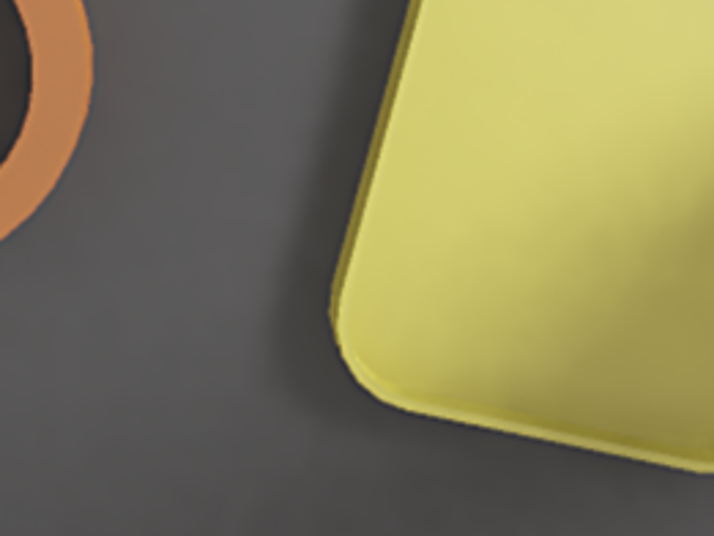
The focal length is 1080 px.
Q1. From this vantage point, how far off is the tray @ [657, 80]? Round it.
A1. 31 centimeters

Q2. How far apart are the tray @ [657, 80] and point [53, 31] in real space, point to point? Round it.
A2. 16 centimeters

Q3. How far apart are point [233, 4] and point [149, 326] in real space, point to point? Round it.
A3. 9 centimeters

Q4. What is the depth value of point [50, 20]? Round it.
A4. 25 centimeters

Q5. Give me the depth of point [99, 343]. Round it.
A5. 30 centimeters

